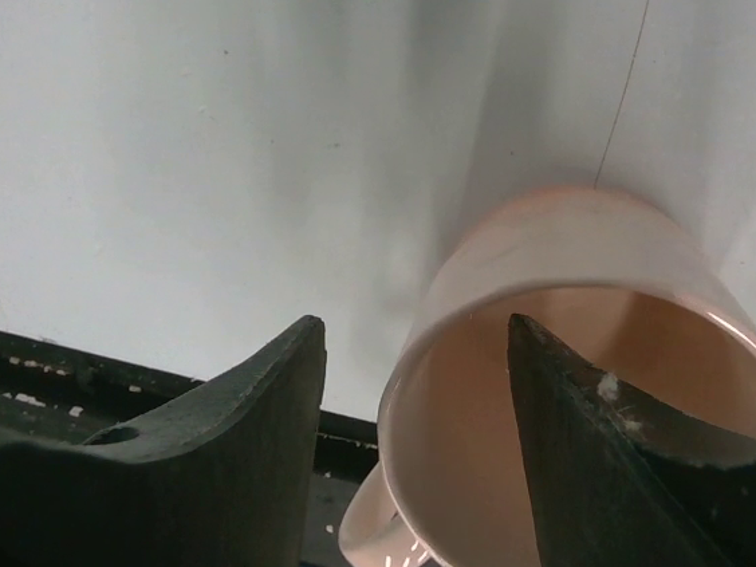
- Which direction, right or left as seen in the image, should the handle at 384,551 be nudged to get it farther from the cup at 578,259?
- Left.
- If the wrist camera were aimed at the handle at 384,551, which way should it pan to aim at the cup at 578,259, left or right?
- Right.
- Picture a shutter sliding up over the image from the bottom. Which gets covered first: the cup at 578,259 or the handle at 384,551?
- The handle.
